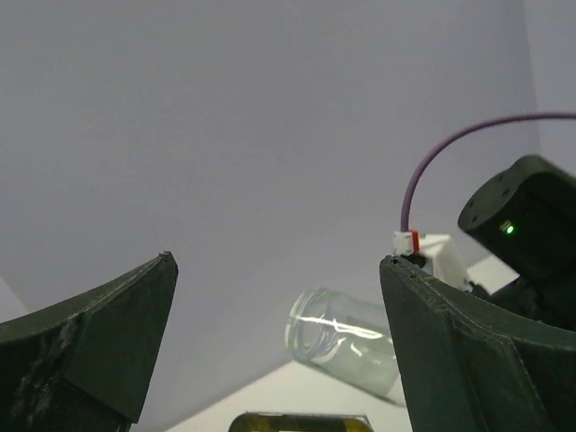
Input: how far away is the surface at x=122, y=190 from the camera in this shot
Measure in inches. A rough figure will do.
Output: Measured from the camera, the surface at x=122, y=190 is 26 in away.
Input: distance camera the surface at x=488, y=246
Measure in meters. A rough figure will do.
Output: The distance between the lens and the surface at x=488, y=246 is 0.25 m.
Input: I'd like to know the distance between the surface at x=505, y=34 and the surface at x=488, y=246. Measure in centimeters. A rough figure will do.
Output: The real-world distance between the surface at x=505, y=34 and the surface at x=488, y=246 is approximately 79 cm.
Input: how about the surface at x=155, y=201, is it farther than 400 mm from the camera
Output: yes
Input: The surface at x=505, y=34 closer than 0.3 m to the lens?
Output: no
